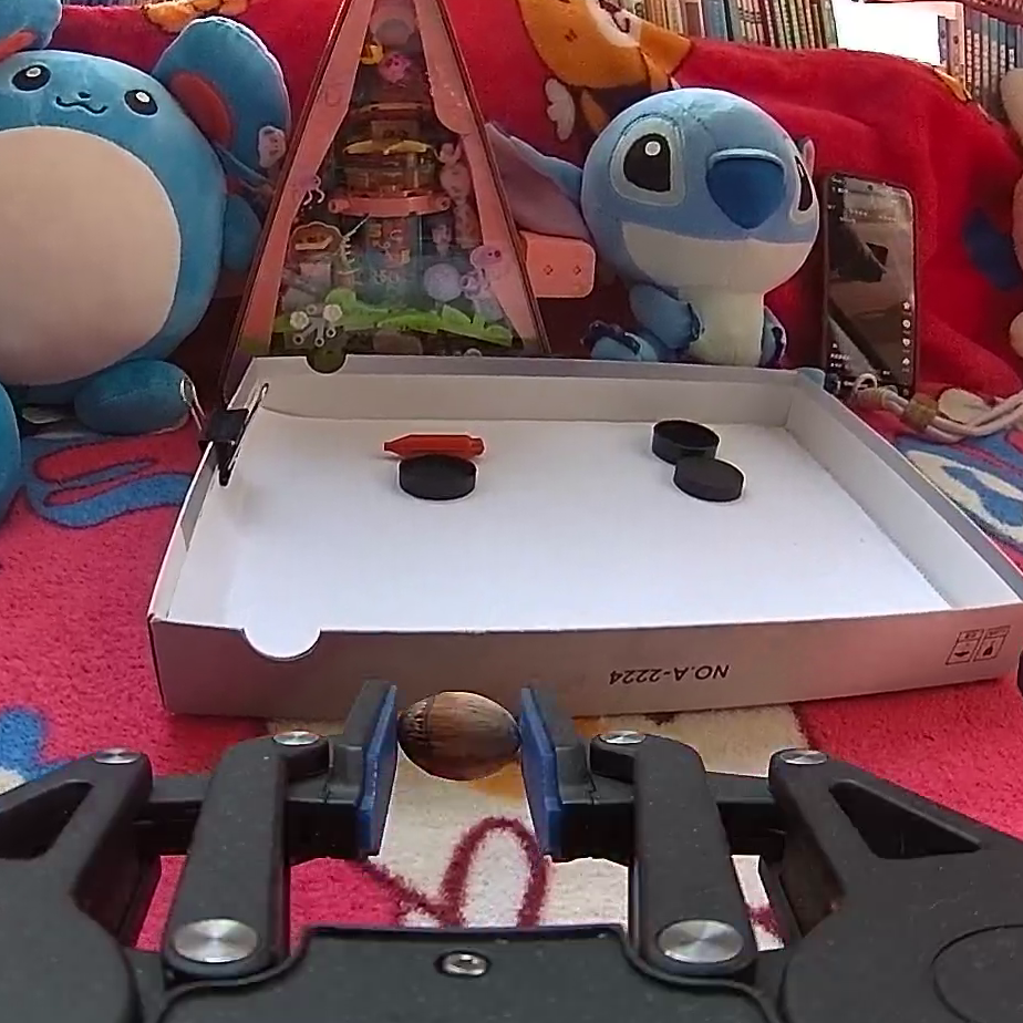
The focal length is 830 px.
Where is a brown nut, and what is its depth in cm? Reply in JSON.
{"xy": [461, 735], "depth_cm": 14.5}
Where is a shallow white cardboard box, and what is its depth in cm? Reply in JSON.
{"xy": [580, 674], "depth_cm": 23.0}
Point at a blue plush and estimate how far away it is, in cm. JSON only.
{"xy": [702, 215], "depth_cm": 40.7}
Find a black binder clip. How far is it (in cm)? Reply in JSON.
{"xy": [226, 442], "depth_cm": 31.5}
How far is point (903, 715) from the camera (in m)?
0.246
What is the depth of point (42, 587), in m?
0.273
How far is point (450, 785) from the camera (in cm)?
21.6
